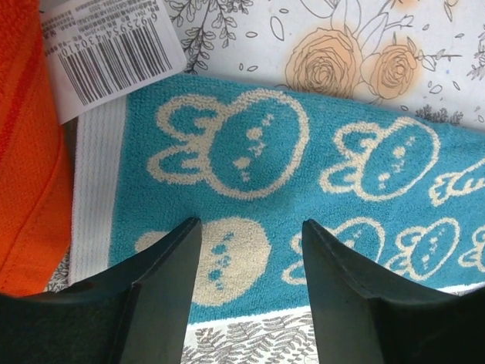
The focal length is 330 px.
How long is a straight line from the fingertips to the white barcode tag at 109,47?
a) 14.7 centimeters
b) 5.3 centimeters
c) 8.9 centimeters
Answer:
c)
